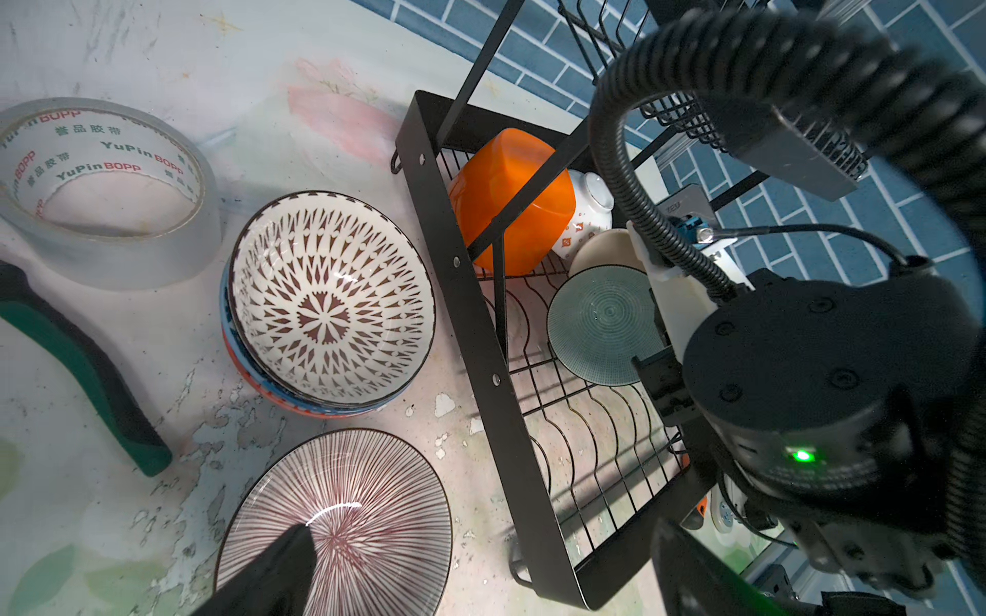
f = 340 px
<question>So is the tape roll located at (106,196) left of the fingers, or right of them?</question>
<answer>Left, as far as I can tell.</answer>
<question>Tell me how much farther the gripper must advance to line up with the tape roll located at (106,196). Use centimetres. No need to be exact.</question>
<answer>Roughly 18 centimetres ahead of the tips.</answer>
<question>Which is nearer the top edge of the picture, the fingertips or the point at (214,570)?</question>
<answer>The fingertips are nearer the top of the picture than the point at (214,570).</answer>
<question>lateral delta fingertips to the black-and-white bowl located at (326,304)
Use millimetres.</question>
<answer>Should be 100 millimetres left.</answer>
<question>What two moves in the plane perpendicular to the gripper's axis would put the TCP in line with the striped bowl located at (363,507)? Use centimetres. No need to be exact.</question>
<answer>You'd move 8 centimetres left and 11 centimetres down.</answer>
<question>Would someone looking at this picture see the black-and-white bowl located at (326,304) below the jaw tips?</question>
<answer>No.</answer>
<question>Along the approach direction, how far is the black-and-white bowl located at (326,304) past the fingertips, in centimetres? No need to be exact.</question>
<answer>Around 15 centimetres forward.</answer>
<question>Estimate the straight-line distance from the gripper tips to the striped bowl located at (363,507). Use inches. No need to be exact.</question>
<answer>Close to 6 inches.</answer>
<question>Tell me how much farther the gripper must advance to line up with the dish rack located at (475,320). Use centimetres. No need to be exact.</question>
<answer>It's 19 centimetres.</answer>
